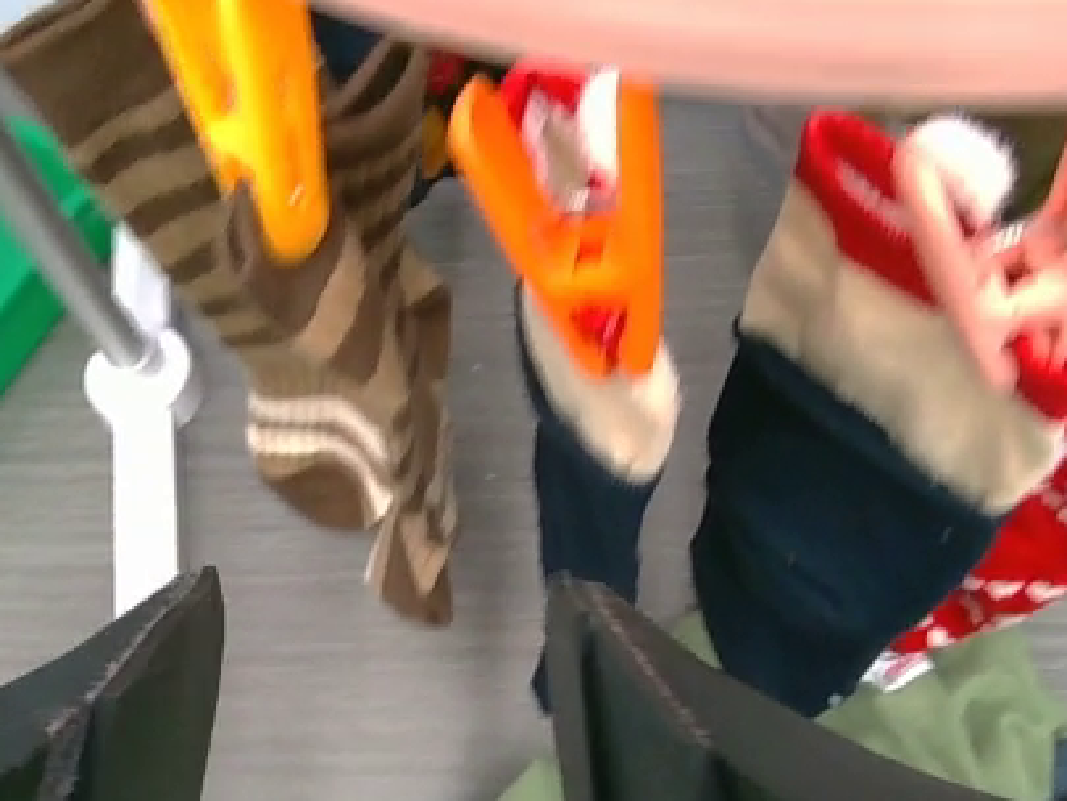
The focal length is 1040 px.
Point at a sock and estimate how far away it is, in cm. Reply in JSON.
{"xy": [865, 472], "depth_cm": 22.9}
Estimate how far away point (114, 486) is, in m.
0.529
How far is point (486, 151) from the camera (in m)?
0.153
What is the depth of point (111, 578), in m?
0.529
